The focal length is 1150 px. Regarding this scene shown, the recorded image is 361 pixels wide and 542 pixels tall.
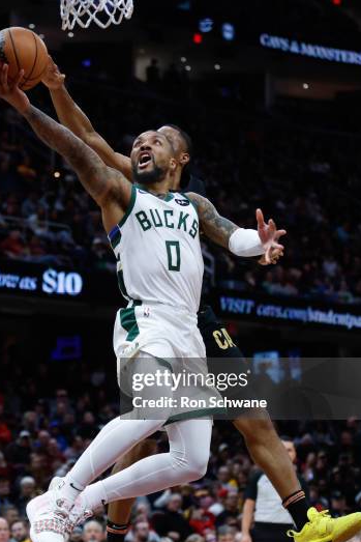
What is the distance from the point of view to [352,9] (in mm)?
35955

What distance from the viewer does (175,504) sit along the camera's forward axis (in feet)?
46.9

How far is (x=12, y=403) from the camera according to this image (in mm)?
19232

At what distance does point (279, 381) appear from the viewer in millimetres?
22094

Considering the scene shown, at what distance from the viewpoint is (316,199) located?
29354 mm

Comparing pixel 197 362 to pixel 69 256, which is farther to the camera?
pixel 69 256

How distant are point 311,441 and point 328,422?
2.24 m

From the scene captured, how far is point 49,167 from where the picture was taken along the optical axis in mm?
23575

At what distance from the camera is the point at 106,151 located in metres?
7.41

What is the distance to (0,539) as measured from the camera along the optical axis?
35.2 ft

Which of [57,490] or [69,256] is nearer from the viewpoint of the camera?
[57,490]

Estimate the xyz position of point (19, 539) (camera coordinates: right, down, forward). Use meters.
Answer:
(-1.67, 2.77, 11.86)

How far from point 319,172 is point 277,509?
2134 cm

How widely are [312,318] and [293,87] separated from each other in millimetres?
12939

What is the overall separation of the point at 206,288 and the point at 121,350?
597 inches

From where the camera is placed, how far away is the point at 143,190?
6.77 meters

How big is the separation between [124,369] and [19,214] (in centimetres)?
1448

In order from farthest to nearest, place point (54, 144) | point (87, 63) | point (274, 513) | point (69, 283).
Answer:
point (87, 63) > point (69, 283) > point (274, 513) > point (54, 144)

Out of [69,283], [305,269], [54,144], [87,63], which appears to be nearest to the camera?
[54,144]

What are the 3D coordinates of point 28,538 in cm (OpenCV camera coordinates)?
(-156, 274, 1181)

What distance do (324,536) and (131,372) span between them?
1425 mm

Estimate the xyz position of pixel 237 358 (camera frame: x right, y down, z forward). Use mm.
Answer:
(344, 526, 6975)

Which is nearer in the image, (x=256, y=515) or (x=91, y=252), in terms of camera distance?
(x=256, y=515)
